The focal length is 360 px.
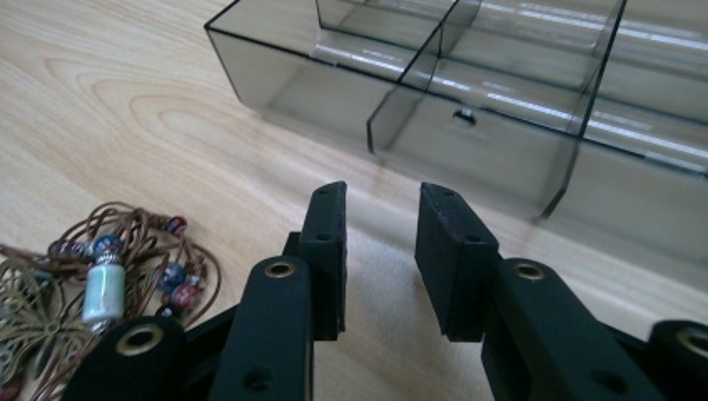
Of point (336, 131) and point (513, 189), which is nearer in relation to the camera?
point (513, 189)

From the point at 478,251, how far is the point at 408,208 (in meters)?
0.058

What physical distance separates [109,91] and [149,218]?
9.3 cm

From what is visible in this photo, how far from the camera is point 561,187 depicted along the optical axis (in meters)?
0.095

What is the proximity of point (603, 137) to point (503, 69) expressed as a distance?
0.165 feet

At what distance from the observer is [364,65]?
0.559ft

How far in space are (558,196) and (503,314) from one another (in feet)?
0.166

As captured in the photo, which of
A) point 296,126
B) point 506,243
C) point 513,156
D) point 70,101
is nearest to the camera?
point 513,156

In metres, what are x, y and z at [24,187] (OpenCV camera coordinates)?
(-0.138, -0.005, 0.152)

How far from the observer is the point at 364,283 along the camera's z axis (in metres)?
0.114

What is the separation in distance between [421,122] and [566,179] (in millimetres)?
40

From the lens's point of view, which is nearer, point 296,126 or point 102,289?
point 102,289

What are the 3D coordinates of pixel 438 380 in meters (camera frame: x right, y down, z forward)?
(0.023, 0.049, 0.098)

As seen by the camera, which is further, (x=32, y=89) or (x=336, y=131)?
(x=32, y=89)

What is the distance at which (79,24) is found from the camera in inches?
8.69

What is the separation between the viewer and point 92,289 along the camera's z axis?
0.350 feet

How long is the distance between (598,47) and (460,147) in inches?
4.05

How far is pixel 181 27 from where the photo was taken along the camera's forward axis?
20.7 centimetres

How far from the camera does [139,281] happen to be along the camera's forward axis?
12.1cm

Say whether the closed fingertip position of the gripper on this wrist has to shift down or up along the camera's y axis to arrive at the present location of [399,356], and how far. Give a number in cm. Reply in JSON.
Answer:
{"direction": "down", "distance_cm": 3.8}

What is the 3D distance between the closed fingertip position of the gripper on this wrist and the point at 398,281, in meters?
0.020

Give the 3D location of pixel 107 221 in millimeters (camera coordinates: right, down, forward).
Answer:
(-93, 8, 136)

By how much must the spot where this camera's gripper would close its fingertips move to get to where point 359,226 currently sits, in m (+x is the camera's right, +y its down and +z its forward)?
(-0.007, 0.003, 0.013)

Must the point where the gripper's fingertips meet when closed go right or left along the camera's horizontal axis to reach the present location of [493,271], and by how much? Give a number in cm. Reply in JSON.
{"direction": "right", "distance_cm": 1.8}

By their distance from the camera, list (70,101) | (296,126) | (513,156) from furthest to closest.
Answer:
(70,101), (296,126), (513,156)

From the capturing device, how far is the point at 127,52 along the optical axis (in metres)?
0.199

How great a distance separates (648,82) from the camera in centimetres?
14.8
